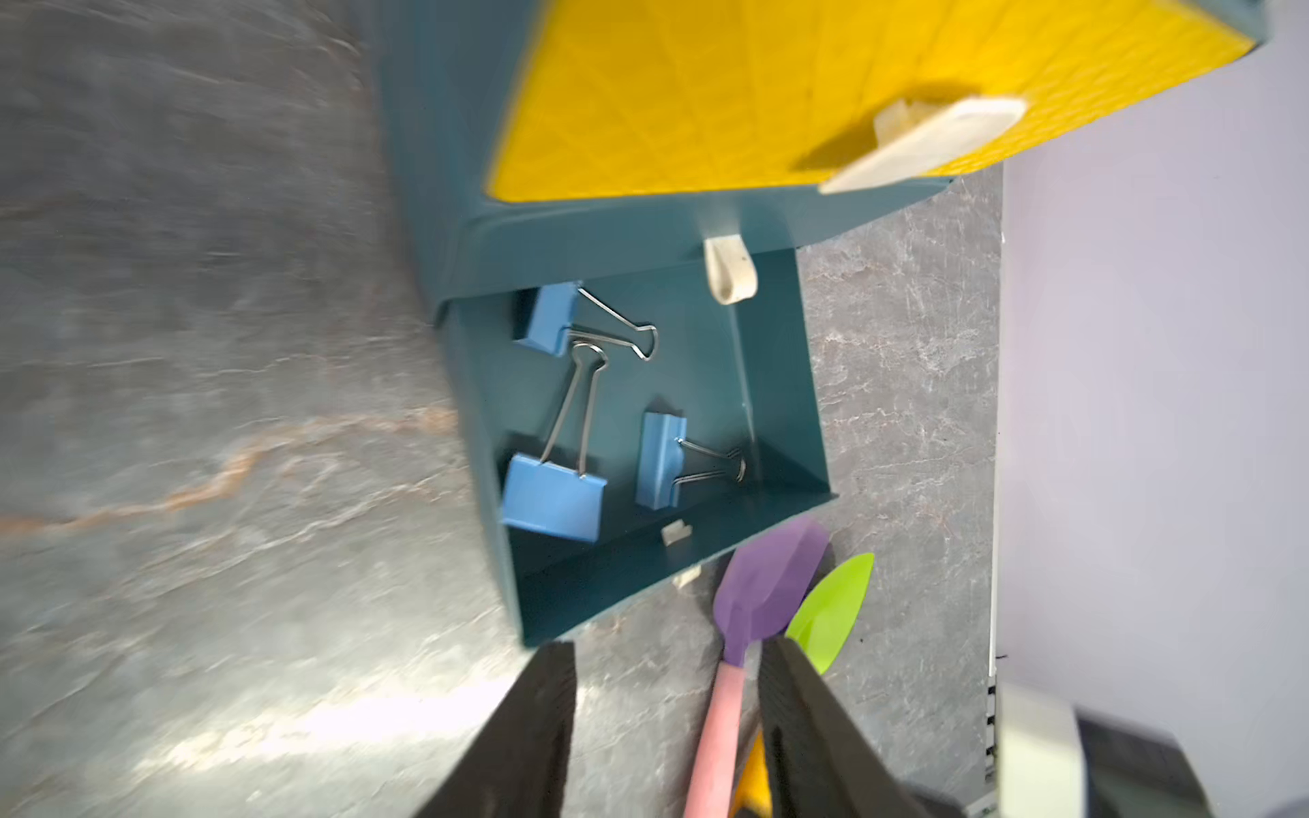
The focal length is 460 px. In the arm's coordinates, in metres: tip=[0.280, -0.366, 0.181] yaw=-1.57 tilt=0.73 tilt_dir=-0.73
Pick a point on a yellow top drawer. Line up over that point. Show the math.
Yellow top drawer: pixel (780, 93)
Going straight down, the gripper lands at: (494, 524)
Gap right in the picture ≈ 0.004 m
Gap up in the picture ≈ 0.096 m
Picture right, in the arm's axes = (cos(yaw), sin(yaw)) = (cos(-1.57), sin(-1.57)) = (0.001, -1.000)
Picture up, in the arm's axes = (-sin(yaw), cos(yaw)) = (1.000, 0.001)
Move = gap right × picture right + gap up × picture up = 0.004 × (0.001, -1.000) + 0.096 × (1.000, 0.001) = (0.096, -0.004) m
Goal = tip + move = (0.280, -0.366) + (0.096, -0.004) = (0.376, -0.370) m
Length of the move = √(0.096² + (-0.004)²) = 0.096 m
Lined up before moving (within 0.02 m)? 0.096 ≥ 0.02, so no
